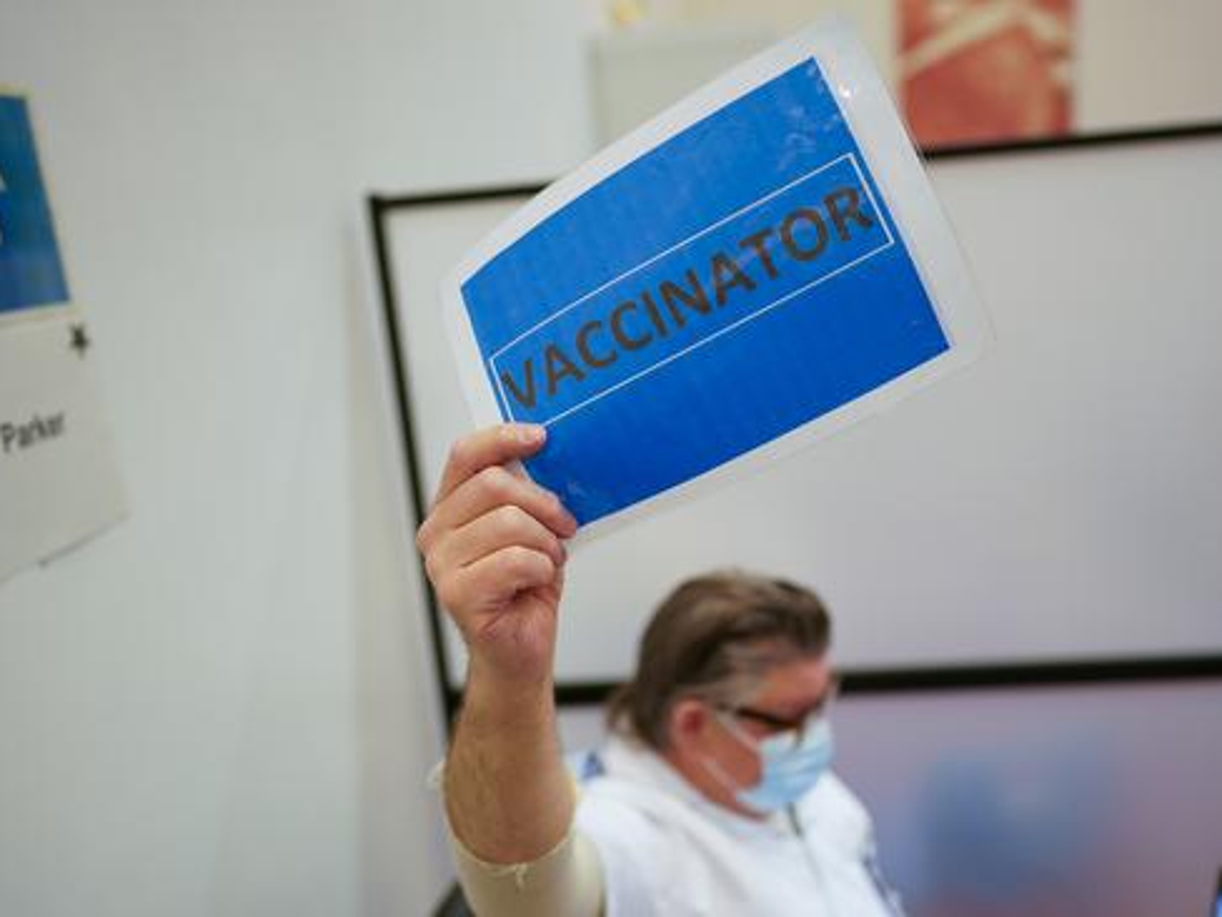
**Question:** Find the real distance, not the image one, between the eyeglasses @ column 787, row 720 and the blue face mask @ column 785, row 765. Answer in centimeters.
**Answer:** 4.5cm

